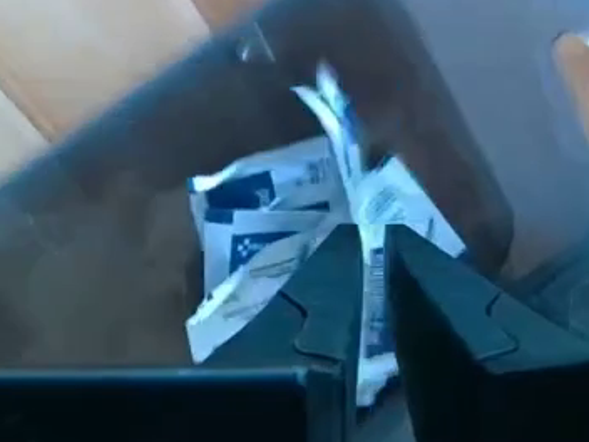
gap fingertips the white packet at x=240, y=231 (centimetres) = 6.0
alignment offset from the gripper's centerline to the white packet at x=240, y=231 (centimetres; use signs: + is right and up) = (-3.6, -2.1)
